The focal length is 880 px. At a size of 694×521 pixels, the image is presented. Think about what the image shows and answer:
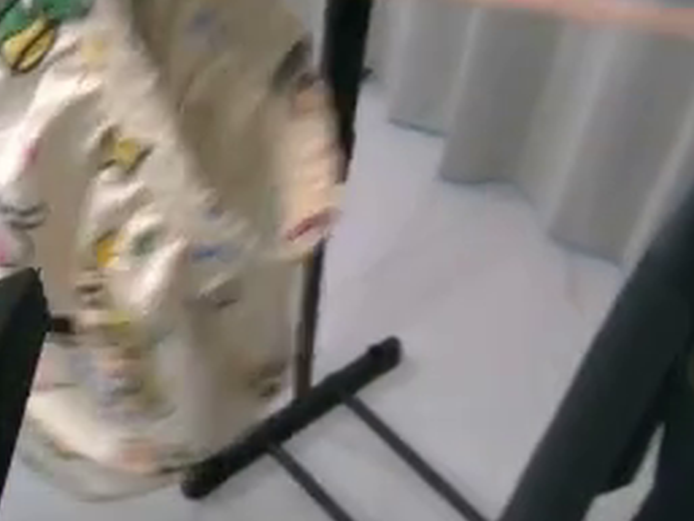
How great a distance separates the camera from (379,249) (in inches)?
61.39

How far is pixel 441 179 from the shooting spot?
67.18 inches

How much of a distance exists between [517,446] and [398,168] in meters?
0.639

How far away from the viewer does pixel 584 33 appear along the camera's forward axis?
1.445 m

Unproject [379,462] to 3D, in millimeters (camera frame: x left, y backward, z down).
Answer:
(-46, -1248, 294)

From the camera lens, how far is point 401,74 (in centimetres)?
174.0

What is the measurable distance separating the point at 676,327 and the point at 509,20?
1067mm

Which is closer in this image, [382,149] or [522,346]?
[522,346]

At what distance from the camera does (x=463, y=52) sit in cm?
164.0

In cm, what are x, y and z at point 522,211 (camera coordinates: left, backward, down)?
(-32.9, -166.5, -8.9)

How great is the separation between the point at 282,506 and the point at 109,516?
234mm

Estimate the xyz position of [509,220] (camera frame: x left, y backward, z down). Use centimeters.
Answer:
(-30.0, -164.4, -7.3)

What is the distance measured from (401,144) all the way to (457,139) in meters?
0.152

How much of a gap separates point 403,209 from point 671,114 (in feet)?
1.614

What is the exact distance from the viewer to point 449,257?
61.49 inches

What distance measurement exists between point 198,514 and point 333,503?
0.610ft

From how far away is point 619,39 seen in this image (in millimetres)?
1343

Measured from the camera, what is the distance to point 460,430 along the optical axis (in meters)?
1.307

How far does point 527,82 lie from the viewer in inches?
61.31

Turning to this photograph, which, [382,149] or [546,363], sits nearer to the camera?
[546,363]
